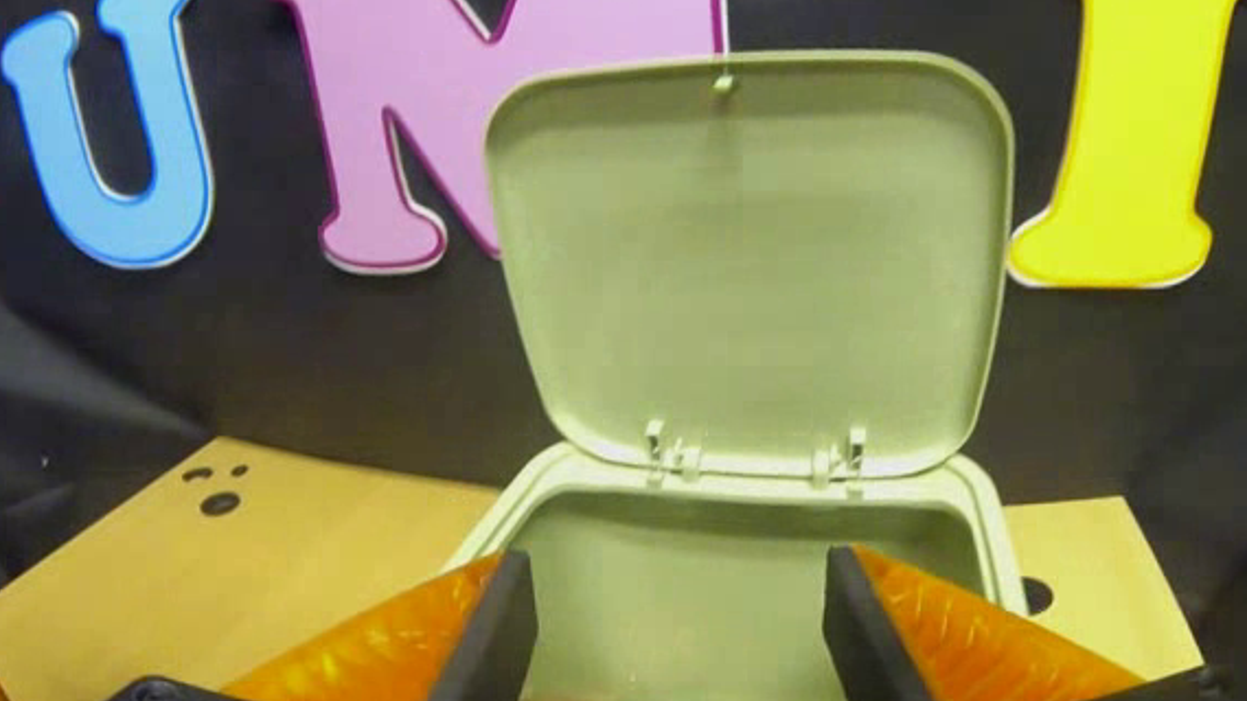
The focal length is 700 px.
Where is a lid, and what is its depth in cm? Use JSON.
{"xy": [754, 196], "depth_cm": 24.8}
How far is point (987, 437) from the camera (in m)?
0.497
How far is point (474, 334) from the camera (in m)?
0.527
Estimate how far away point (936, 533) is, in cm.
27.1
